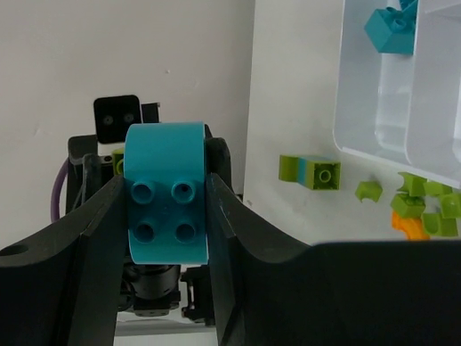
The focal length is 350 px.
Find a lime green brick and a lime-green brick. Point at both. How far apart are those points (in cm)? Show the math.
Lime green brick: at (450, 202), depth ≈ 23.5 cm
Lime-green brick: at (408, 207), depth ≈ 26.7 cm
Offset across the image ≈ 1.2 cm
Depth offset = 26.7 - 23.5 = 3.2 cm
Straight-line distance = √(offset across the image² + depth offset²) = √(1.2² + 3.2²) = 3.4 cm
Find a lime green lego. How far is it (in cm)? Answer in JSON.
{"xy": [367, 189], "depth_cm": 31.8}
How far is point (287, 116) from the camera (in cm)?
52.7
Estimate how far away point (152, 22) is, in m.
0.729
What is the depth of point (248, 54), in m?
0.766
